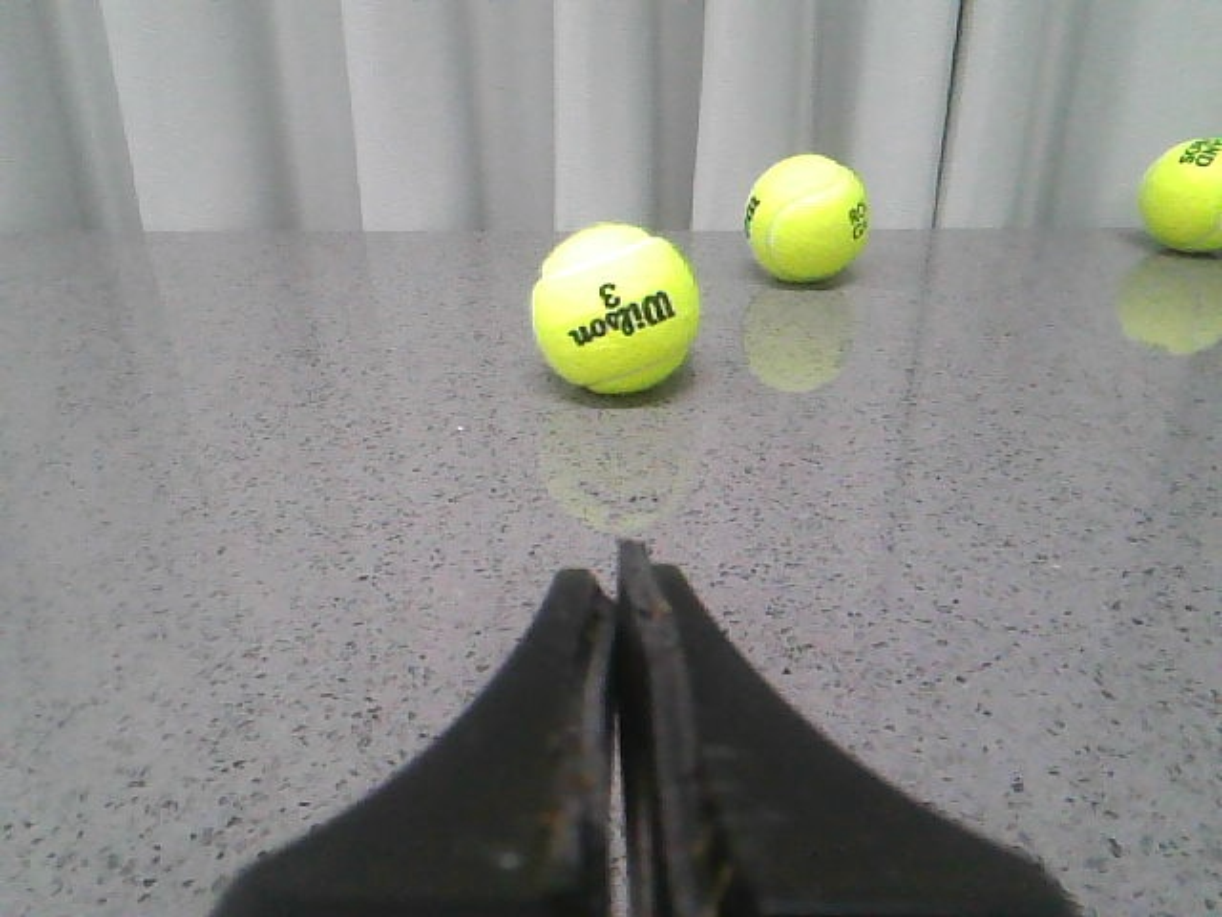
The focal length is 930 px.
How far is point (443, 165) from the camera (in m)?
0.633
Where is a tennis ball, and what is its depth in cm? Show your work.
Pixel: (617, 295)
Edges: (615, 224), (615, 392)
Size in pixels = 392 - 224 = 168 px
Real size ~ 6.7 cm
Depth = focal length * real size / size in pixels = 930 * 6.7 / 168 = 37.1 cm
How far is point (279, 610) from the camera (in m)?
0.261
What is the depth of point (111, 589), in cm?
27.4
